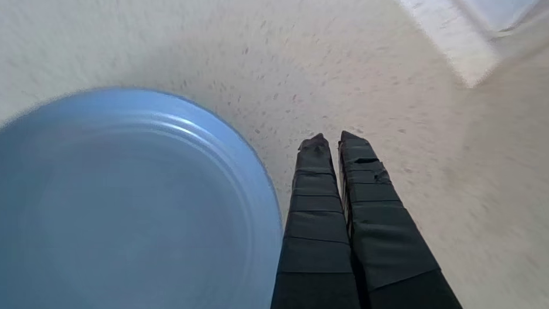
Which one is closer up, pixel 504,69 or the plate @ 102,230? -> plate @ 102,230
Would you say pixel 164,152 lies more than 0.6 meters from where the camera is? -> no
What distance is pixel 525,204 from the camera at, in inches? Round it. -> 11
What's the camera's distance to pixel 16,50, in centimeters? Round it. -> 30
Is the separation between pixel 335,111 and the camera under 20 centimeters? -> no
